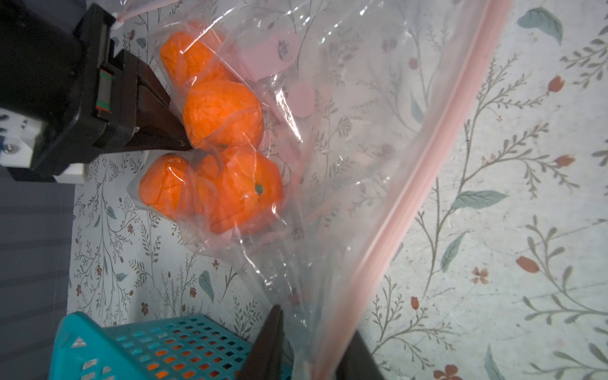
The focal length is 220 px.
Please compare pixel <517, 27> and pixel <175, 38> and say which is nearer to the camera.
pixel <517, 27>
Please compare pixel <425, 108> and pixel <253, 144> and say which is nearer to the camera.
pixel <425, 108>
Tell me the distance between the camera and pixel <505, 374>. (in cm) Round it. Number only.
14
Estimate depth: pixel <86, 68>. (in cm) Round it. Number only.
13
